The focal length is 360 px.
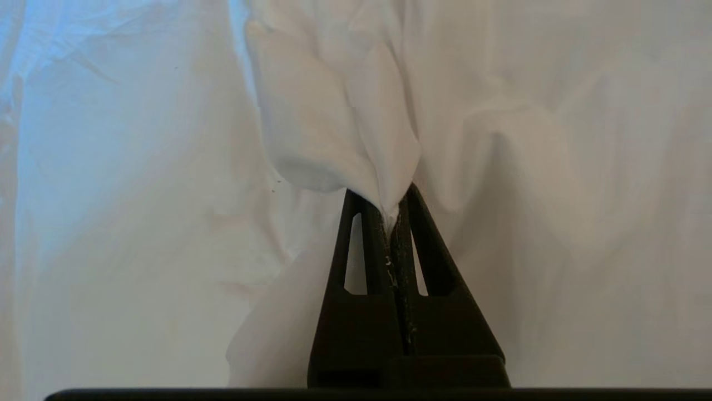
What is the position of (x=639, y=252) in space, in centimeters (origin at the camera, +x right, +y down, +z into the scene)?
(17.4, 3.1, 21.9)

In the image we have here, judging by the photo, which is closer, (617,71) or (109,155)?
(617,71)

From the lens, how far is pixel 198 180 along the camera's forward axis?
0.33 metres

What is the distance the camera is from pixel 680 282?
0.22 meters

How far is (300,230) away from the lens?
11.40 inches

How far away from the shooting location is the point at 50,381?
0.32 m

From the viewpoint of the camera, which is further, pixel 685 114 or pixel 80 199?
pixel 80 199

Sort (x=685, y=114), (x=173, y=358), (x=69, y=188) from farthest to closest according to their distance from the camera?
(x=69, y=188) > (x=173, y=358) > (x=685, y=114)

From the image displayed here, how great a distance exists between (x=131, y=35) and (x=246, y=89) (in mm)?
175

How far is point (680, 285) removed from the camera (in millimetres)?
217

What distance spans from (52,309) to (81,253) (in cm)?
5.8

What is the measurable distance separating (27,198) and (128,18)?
0.743 ft

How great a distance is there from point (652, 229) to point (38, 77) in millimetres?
617

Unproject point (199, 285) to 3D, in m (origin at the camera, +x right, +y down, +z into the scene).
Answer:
(-0.134, 0.070, 0.303)

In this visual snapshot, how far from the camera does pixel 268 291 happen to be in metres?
0.28

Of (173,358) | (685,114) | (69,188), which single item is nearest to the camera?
(685,114)

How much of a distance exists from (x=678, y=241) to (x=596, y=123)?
0.297 ft

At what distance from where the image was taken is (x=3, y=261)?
14.69 inches

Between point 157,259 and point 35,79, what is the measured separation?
0.30m

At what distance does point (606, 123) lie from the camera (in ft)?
0.80

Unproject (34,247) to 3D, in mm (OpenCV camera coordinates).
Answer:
(-335, 46, 366)

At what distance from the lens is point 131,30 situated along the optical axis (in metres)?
0.39

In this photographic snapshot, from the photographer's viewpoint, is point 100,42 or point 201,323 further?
point 100,42
